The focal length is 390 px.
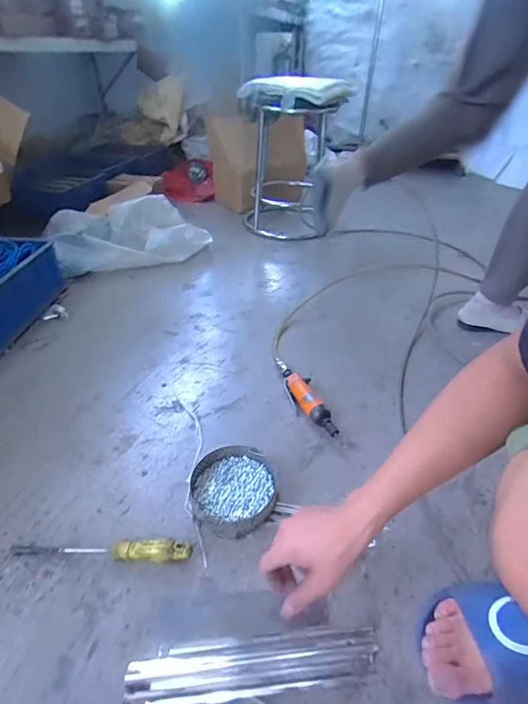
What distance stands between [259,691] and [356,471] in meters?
0.339

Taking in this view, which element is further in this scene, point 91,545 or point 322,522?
point 91,545

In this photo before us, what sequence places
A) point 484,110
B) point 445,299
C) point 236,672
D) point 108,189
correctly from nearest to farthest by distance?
point 236,672 < point 484,110 < point 445,299 < point 108,189

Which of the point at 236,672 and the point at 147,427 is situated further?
the point at 147,427

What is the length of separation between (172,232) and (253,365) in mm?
668

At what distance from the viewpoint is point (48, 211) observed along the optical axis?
1488mm

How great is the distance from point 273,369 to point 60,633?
585 mm

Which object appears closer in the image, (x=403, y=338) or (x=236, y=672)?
(x=236, y=672)

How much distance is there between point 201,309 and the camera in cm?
110.4

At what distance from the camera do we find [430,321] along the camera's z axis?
1.007m

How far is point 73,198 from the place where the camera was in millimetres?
1852

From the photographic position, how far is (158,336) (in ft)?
3.291

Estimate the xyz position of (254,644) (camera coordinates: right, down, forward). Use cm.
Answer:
(-1.2, 36.1, 48.0)

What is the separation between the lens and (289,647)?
476 mm

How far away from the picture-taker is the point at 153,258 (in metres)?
1.299

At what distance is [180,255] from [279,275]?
350 mm

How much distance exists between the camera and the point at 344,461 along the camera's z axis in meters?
0.692

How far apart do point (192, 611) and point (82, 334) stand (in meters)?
0.734

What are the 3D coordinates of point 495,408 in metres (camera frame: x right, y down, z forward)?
(0.223, 0.055, 0.375)

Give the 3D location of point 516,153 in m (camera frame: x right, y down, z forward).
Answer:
(0.590, -0.465, 0.911)

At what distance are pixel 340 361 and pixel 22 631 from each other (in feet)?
2.392

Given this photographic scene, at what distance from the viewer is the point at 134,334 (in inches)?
39.38

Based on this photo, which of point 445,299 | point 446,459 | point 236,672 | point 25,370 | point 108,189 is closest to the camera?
point 446,459
